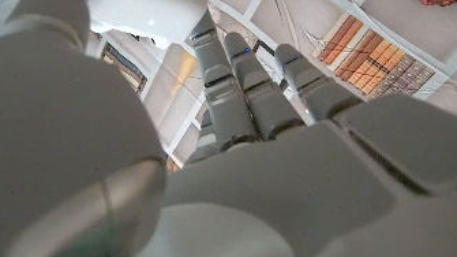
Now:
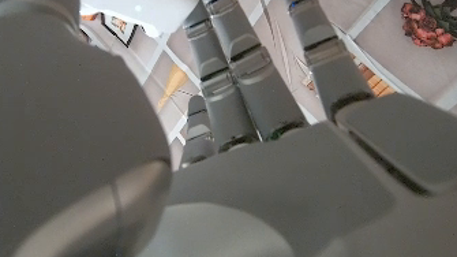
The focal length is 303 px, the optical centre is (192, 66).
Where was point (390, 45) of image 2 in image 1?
[397, 8]
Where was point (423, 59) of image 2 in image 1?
[432, 18]
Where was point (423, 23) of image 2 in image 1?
out of view
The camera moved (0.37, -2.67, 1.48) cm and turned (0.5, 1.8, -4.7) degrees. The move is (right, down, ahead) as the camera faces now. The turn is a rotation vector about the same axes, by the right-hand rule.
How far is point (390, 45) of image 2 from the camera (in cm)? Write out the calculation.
In image 1: (397, 8)
Lens distortion: small, but non-square pixels can throw off triangulation
Depth by eye ≈ 53.8 cm
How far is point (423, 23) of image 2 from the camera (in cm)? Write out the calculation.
In image 1: out of view, so can't triangulate
Depth by eye ≈ 51.0 cm
